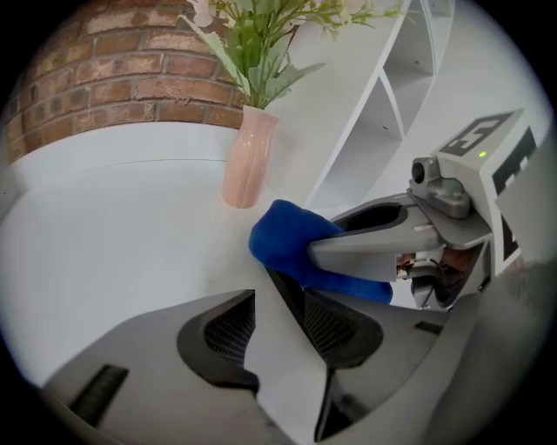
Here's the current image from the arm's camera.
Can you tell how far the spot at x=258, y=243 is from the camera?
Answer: 111 mm
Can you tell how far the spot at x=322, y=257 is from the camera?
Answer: 97 mm
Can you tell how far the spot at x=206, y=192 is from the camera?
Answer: 185 mm
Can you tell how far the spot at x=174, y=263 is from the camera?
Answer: 97 mm
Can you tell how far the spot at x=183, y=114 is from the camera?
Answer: 223 mm
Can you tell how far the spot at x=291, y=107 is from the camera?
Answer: 188 mm
